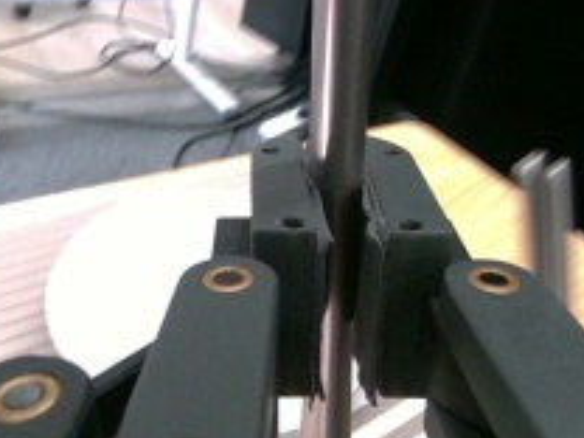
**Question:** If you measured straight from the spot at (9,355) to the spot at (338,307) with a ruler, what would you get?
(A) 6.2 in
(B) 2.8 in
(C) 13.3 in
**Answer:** C

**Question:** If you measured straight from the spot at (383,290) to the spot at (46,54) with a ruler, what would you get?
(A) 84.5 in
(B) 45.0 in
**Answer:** A

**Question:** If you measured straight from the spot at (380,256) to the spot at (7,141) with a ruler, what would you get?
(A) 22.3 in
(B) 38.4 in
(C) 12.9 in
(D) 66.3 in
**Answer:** D

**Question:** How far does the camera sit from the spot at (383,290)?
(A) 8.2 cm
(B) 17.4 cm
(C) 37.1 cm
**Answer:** A

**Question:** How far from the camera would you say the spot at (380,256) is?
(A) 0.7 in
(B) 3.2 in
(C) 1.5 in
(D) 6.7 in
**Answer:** B

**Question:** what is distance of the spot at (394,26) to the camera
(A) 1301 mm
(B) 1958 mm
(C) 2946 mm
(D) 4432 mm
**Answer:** A

